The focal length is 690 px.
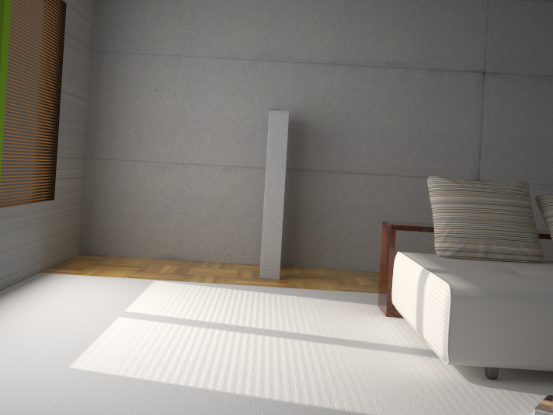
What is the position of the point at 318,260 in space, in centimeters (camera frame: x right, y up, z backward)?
(47, -59, -783)

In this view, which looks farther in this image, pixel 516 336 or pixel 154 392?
pixel 516 336

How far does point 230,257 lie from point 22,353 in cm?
409

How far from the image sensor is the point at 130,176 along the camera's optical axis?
25.4 ft

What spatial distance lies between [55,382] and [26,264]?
289cm

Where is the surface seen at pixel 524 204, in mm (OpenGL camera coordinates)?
(1884, 31, -5292)

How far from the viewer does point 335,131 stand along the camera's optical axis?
774cm

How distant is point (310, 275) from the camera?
7.28 meters

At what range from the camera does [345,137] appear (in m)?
7.75

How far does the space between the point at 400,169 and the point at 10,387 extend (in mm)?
5376

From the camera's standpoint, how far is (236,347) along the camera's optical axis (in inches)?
167

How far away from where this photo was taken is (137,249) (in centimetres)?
779

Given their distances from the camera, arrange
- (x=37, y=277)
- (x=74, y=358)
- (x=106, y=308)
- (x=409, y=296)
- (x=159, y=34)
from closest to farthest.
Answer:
(x=74, y=358) → (x=409, y=296) → (x=106, y=308) → (x=37, y=277) → (x=159, y=34)

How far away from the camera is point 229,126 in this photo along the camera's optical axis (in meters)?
7.72

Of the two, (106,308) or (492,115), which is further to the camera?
(492,115)

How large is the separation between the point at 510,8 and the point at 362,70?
1807mm

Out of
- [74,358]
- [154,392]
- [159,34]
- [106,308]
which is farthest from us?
[159,34]

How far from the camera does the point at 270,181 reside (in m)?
6.81

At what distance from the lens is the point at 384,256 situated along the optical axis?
5.61m

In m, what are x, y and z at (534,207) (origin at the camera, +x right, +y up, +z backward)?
(2.90, 0.01, -7.83)

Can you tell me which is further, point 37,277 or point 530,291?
point 37,277

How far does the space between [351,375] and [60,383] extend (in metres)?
1.53

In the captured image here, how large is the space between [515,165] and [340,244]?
2.16 meters
